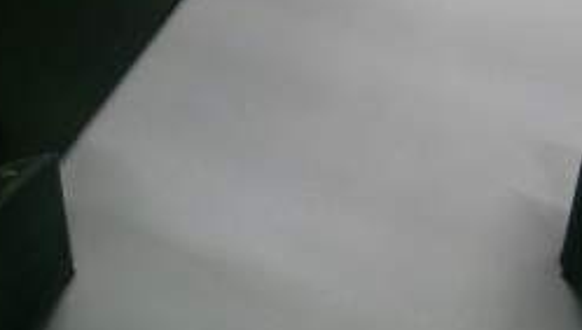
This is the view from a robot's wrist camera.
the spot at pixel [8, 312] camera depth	0.067 metres.
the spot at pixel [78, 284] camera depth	0.087 metres.
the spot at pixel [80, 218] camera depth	0.094 metres.
